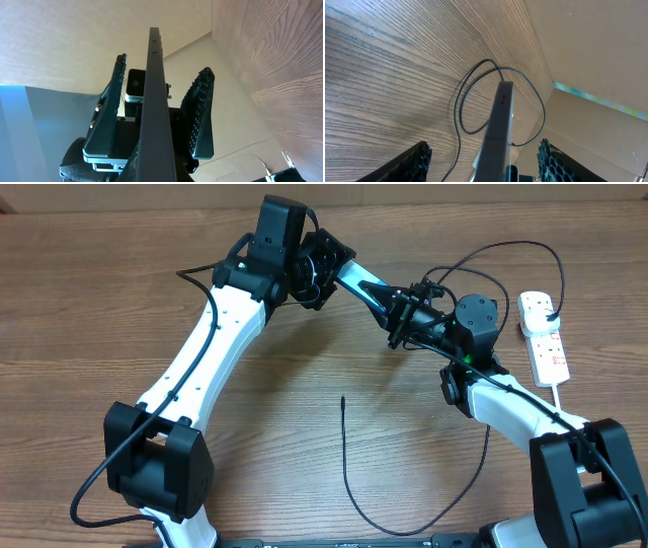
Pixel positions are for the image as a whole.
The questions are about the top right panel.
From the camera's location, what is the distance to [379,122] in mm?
256

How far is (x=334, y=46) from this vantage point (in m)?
0.187

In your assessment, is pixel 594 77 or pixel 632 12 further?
pixel 594 77

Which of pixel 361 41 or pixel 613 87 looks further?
pixel 613 87

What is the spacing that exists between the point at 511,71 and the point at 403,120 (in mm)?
323

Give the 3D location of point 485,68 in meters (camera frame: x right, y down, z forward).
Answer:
(-0.002, -0.055, 0.398)

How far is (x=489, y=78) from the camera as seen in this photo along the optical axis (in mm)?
425

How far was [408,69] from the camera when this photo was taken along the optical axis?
26.0 cm

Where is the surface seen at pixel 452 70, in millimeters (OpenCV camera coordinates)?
(-67, -41, 325)

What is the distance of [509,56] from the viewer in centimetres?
45.9

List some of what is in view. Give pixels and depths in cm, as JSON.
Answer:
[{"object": "phone", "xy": [499, 126], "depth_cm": 5.9}]

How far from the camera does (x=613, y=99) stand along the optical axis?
65.6cm

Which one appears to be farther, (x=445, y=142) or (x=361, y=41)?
(x=445, y=142)

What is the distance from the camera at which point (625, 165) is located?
0.638 m

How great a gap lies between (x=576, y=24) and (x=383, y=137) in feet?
1.565

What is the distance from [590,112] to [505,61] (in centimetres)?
55.6

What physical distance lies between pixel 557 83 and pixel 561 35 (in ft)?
1.278

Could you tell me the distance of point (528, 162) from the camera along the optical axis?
81.1cm
